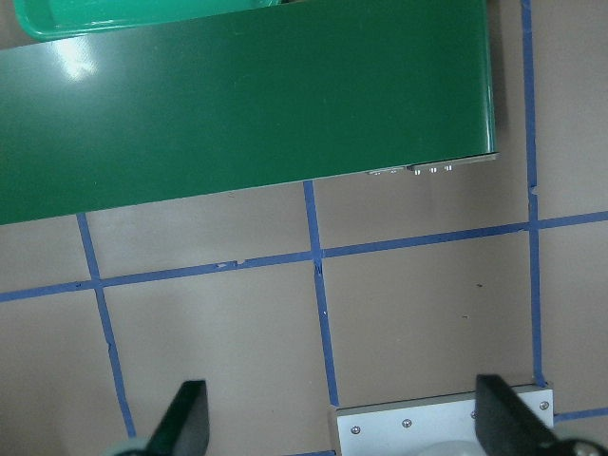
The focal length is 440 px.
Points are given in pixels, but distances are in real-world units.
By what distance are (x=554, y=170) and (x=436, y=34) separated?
0.674 feet

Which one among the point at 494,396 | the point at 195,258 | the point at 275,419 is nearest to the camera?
the point at 494,396

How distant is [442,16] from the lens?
373 mm

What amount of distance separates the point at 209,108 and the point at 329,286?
0.23 metres

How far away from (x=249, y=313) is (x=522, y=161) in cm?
33.6

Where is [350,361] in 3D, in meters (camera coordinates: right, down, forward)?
(0.051, 0.154, 0.509)

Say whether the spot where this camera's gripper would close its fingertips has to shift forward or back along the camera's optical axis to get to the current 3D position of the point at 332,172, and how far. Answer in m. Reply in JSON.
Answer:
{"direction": "forward", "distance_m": 0.234}

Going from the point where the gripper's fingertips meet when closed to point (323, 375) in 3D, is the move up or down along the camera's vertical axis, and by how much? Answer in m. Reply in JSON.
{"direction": "down", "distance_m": 0.114}

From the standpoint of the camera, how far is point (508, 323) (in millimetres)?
501

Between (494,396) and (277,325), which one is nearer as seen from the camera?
(494,396)

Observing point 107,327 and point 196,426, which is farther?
point 107,327

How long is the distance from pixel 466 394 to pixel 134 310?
0.39 metres

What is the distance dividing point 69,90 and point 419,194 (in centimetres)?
34.8

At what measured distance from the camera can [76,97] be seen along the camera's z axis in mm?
384

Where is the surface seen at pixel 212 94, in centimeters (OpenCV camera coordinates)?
(-8.1, -11.6, 38.4)

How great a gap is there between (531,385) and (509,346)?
0.06 m

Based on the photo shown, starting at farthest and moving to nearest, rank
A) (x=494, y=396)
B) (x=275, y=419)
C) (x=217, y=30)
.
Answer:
(x=275, y=419) → (x=217, y=30) → (x=494, y=396)

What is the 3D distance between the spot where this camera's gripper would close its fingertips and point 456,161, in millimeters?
287

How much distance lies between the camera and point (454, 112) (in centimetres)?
38.6

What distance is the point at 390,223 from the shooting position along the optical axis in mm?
478

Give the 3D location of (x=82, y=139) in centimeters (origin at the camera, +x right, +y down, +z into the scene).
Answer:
(-19.8, -7.9, 39.0)

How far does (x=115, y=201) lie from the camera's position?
0.40m

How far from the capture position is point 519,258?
1.596 feet

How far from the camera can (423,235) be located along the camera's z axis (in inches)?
18.92

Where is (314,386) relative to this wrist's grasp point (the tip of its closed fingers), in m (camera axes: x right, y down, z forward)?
(-0.001, 0.127, 0.355)

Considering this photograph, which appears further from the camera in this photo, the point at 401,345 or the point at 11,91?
the point at 401,345

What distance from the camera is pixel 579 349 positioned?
0.51 metres
